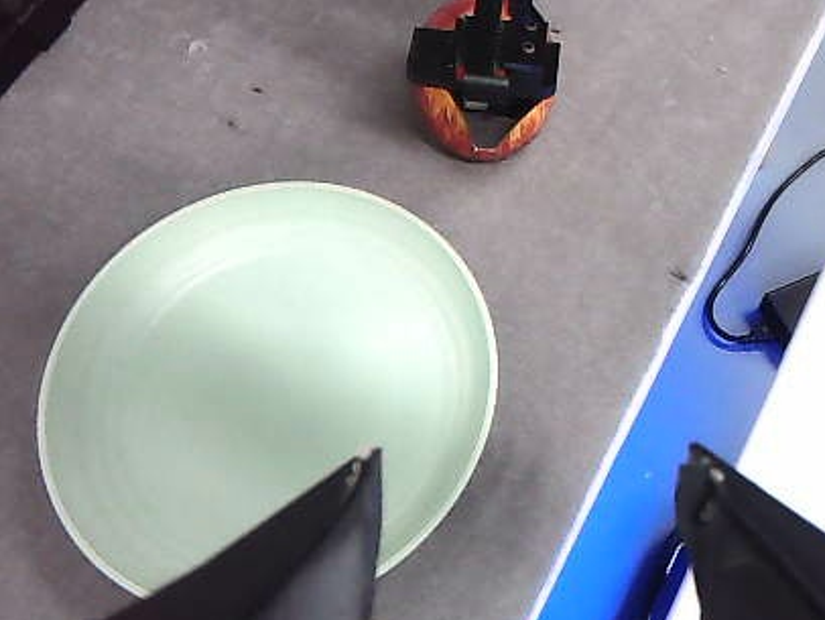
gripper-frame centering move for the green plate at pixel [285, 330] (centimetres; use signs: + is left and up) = (+11.9, -10.0)
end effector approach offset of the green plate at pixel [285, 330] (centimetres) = 29.3
